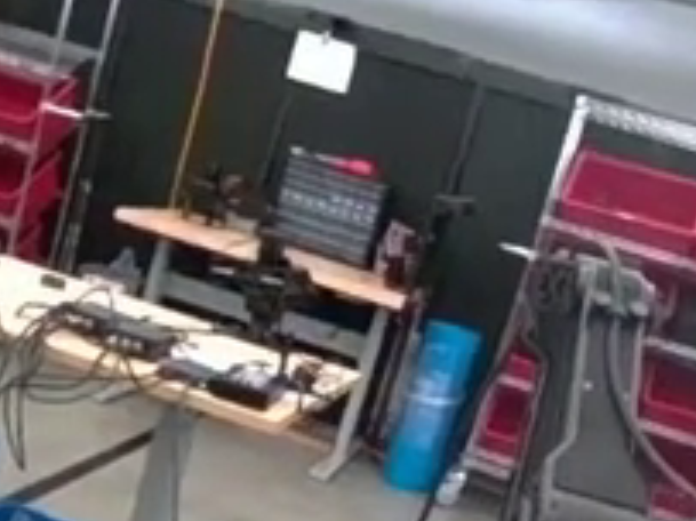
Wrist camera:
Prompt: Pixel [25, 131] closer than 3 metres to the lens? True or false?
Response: False.

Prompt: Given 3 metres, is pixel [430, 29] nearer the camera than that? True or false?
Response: False.

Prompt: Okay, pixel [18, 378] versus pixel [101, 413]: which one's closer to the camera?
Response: Pixel [18, 378].

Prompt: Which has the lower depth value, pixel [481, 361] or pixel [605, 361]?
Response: Pixel [605, 361].

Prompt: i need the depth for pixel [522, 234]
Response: 4.60 metres.

